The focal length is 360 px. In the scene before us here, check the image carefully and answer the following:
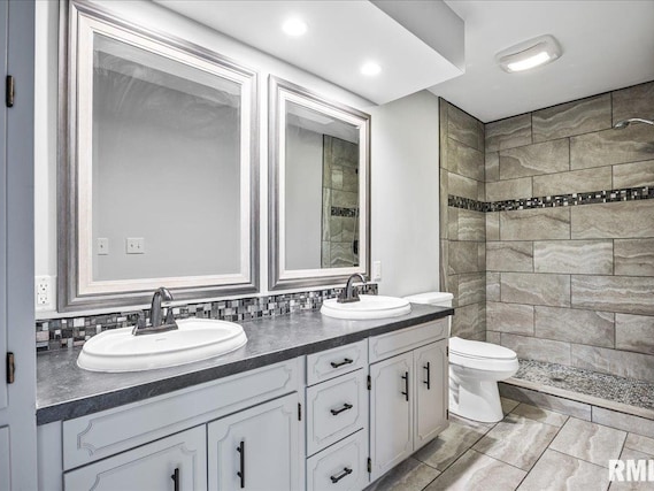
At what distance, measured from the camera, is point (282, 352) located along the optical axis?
4.43 feet

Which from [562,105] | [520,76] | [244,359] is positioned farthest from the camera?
[562,105]

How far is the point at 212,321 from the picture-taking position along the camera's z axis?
1.59 m

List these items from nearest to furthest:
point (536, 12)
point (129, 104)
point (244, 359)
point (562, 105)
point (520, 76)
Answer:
1. point (244, 359)
2. point (129, 104)
3. point (536, 12)
4. point (520, 76)
5. point (562, 105)

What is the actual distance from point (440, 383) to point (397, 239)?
1.05 m

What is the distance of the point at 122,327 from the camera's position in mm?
1488

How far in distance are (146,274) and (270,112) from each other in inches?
41.4

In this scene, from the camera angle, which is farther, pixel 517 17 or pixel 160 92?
pixel 517 17

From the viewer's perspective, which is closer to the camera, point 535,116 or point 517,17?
point 517,17

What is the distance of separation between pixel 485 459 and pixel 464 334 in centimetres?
142

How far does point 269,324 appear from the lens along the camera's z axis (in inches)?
69.9

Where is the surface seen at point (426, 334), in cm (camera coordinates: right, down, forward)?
(57, 50, 206)

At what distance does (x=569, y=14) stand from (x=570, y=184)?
165cm

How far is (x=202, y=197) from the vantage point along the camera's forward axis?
1756 mm

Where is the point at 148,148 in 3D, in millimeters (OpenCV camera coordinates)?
(-777, -421, 1604)

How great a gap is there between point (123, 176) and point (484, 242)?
337 centimetres

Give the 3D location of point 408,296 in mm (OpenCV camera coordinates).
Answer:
(627, 389, 2782)

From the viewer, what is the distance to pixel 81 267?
4.55 feet

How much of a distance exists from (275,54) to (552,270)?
3.03 m

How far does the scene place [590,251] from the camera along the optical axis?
10.3 feet

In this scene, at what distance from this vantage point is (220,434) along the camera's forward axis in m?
1.19

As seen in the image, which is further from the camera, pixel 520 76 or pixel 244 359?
pixel 520 76

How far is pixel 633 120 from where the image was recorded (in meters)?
2.64
